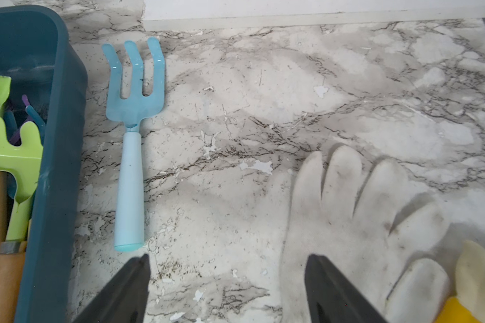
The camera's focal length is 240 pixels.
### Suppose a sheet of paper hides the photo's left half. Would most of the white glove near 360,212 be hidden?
No

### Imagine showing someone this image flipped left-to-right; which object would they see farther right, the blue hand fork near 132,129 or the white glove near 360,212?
The blue hand fork

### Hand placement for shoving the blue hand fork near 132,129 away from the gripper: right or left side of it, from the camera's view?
Right

